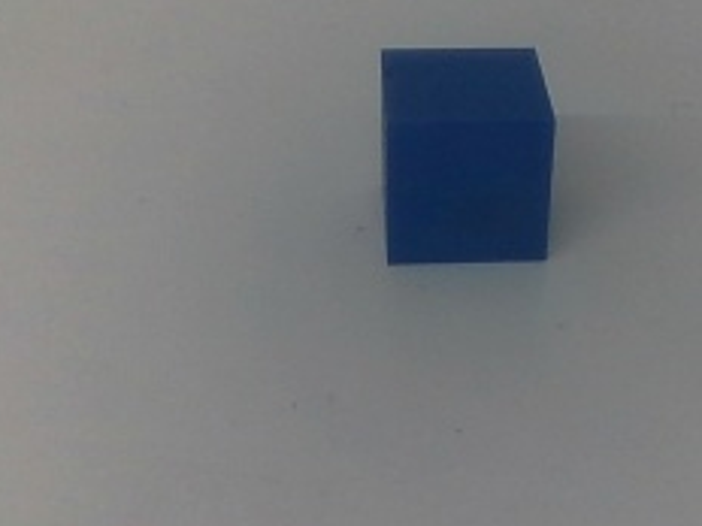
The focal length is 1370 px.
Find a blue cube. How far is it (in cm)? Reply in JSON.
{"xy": [470, 110], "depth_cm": 40.9}
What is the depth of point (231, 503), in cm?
34.6
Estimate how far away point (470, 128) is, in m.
0.40
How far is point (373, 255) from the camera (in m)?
0.44
